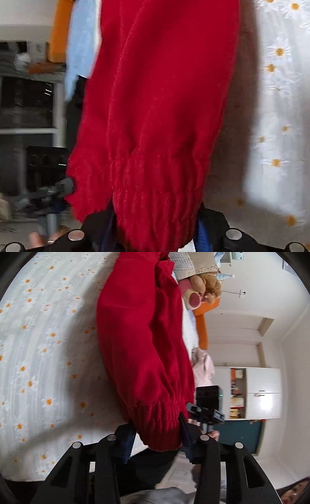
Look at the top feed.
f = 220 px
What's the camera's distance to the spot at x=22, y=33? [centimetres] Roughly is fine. It's 131 cm away.
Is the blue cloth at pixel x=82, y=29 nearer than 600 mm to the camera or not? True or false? false
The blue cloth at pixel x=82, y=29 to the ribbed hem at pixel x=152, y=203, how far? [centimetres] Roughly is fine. approx 101 cm
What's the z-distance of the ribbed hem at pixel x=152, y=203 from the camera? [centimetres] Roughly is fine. 10 cm from the camera.
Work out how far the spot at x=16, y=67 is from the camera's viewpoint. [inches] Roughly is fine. The depth is 95 in.
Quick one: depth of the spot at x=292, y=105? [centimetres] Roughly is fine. The depth is 11 cm.
